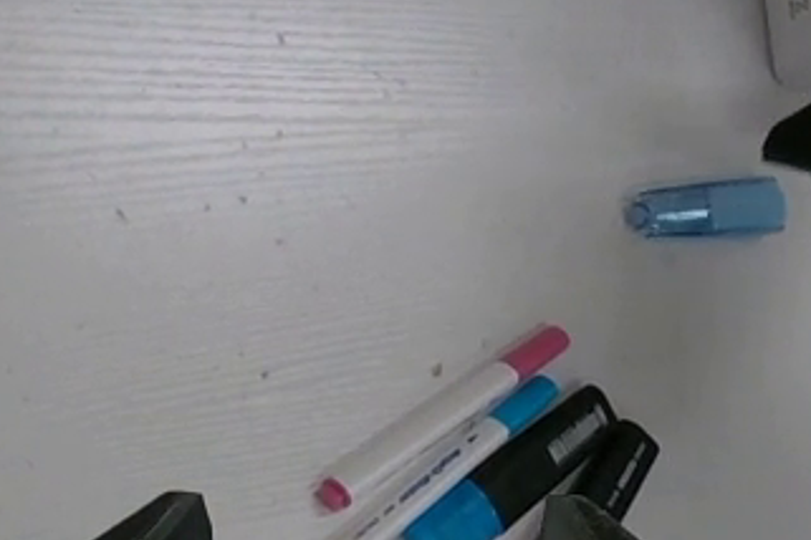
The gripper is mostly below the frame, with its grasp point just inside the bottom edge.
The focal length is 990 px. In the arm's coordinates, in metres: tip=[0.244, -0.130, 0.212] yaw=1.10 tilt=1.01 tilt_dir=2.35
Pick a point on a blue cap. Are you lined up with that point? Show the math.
Blue cap: at (463, 521)
Where the gripper would land, going straight down: (121, 479)
Error right in the image ≈ 0.125 m
Error up in the image ≈ -0.018 m
Image right, in the arm's axes = (cos(yaw), sin(yaw)) = (cos(1.10), sin(1.10)) = (0.454, 0.891)
Image up, in the arm's axes = (-sin(yaw), cos(yaw)) = (-0.891, 0.454)
Move = error right × image right + error up × image up = 0.125 × (0.454, 0.891) + (-0.018) × (-0.891, 0.454) = (0.073, 0.103) m
Target = tip + move = (0.244, -0.130) + (0.073, 0.103) = (0.317, -0.027) m
Distance to move = √(0.073² + 0.103²) = 0.126 m
Lined up (within 0.02 m)? 0.126 ≥ 0.02, so no
